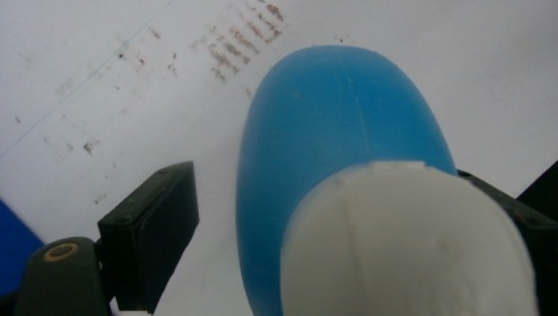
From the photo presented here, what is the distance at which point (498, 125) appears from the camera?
22.6 centimetres

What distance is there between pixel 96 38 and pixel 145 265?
0.220 meters

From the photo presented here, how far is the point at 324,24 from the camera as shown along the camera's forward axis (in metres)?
0.222

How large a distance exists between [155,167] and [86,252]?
16.6 centimetres

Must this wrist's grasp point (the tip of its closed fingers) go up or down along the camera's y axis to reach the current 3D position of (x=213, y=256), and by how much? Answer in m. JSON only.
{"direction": "down", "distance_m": 0.070}

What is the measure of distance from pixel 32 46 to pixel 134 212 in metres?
0.237

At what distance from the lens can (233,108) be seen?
221 mm

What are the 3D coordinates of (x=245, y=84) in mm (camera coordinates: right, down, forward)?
(-25, -57, 221)

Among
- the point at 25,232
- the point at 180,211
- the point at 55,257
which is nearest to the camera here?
the point at 55,257

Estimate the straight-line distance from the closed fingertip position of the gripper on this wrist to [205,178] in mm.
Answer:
127

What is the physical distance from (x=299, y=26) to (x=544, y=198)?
0.781ft

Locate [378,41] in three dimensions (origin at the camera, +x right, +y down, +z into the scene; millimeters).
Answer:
(79, -92, 223)

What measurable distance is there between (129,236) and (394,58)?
225 millimetres

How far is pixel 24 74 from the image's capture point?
0.218 metres

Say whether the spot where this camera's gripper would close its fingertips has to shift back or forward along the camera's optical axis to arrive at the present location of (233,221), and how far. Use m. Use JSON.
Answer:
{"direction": "forward", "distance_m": 0.109}

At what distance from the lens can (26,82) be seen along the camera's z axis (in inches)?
8.59

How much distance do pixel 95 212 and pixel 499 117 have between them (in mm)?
327

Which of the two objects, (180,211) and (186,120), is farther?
(186,120)

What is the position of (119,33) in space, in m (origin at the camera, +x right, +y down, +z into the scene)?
(-0.123, -0.096, 0.219)

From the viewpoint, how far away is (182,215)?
0.091m

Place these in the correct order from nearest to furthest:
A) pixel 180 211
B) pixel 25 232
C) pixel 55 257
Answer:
pixel 55 257, pixel 180 211, pixel 25 232

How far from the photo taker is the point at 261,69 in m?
0.221

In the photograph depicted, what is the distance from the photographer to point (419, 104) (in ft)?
0.733

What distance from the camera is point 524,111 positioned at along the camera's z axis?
226 millimetres

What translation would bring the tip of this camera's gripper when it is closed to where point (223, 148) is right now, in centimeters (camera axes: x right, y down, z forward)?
(-5.3, -1.4, 10.9)

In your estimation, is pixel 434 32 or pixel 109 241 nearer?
pixel 109 241

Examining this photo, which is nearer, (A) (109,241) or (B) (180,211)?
(A) (109,241)
